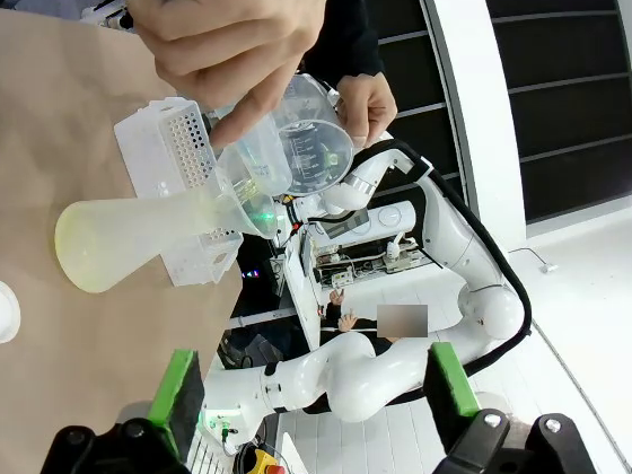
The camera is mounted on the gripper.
Measured from the camera, the farther of the spot at pixel (532, 54) and the spot at pixel (563, 340) is the spot at pixel (532, 54).
Measured from the camera, the farther of the spot at pixel (534, 124) and the spot at pixel (149, 155) is the spot at pixel (534, 124).
Measured from the camera, the farther of the spot at pixel (154, 358) and the spot at pixel (564, 82) is the spot at pixel (564, 82).
From the spot at pixel (532, 54) to the spot at pixel (563, 340) it is 307cm.
In the real scene, the spot at pixel (516, 86) and the spot at pixel (534, 124) are separated by 51cm, point to point.
The segment joining the spot at pixel (154, 358) and the spot at pixel (564, 82) has a length of 508cm.
From the look of it, the spot at pixel (516, 86) is 399cm from the camera.
